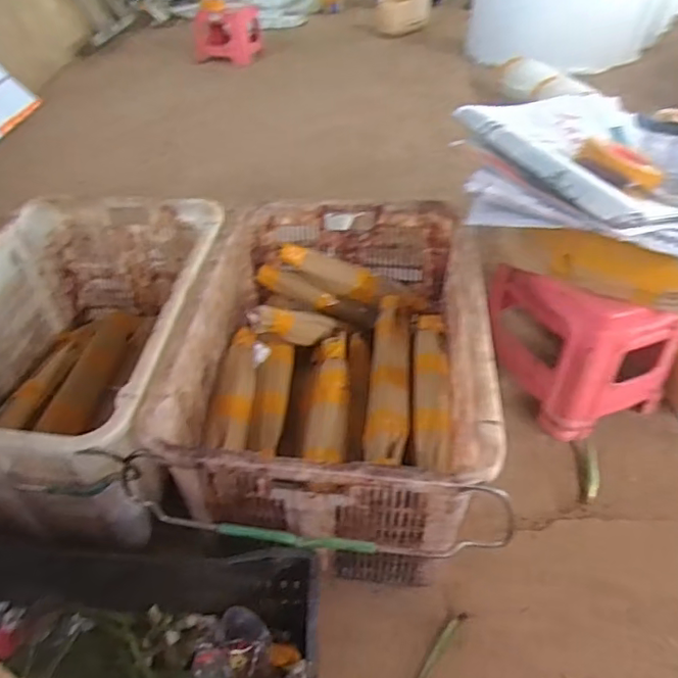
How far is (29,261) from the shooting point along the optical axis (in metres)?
1.14

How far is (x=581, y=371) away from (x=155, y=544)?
84.5cm

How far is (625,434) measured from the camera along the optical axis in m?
1.21

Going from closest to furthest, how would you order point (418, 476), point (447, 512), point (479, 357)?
1. point (418, 476)
2. point (447, 512)
3. point (479, 357)

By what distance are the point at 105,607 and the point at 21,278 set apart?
682 mm

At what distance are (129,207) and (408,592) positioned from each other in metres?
0.92

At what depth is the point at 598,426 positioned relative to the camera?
120.4cm

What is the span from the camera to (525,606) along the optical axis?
0.93 metres

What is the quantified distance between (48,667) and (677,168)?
1.33m

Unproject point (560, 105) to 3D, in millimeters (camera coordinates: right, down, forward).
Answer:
(409, -439, 1137)

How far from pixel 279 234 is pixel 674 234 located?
2.250ft

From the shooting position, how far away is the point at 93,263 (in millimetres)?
1306

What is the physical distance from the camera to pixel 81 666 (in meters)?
0.77

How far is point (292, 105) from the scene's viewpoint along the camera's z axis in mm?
2595

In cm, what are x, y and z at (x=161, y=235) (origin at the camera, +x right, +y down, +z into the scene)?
(-39.6, -23.1, 123.8)

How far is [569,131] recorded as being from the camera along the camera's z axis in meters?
1.12

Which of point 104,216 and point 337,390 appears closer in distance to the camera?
point 337,390

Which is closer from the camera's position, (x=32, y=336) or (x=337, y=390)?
(x=337, y=390)

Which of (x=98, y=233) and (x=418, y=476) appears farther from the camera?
(x=98, y=233)

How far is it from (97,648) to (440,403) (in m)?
0.67

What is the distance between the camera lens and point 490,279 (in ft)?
4.00

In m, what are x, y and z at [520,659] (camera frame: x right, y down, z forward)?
(0.262, 0.471, 0.867)

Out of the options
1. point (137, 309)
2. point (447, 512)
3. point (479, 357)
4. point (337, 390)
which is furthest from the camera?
point (137, 309)
